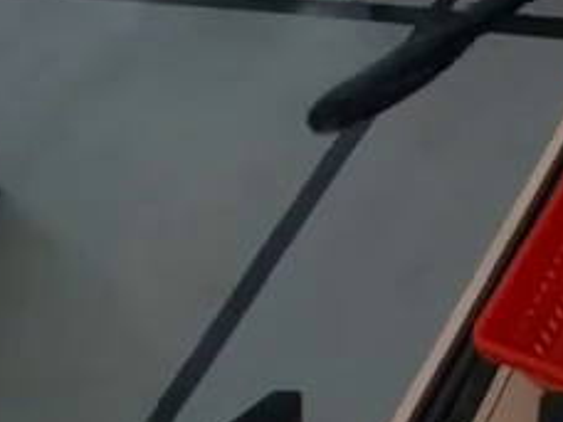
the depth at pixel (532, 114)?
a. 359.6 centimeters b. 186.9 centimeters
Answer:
b
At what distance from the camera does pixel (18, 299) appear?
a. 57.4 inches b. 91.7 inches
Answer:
b
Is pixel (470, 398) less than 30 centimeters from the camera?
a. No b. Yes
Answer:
a
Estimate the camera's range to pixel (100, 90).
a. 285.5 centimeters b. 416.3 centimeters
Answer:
a
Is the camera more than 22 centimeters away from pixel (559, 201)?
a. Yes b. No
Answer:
a
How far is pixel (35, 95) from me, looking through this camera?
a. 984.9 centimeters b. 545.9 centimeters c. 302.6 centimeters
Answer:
c
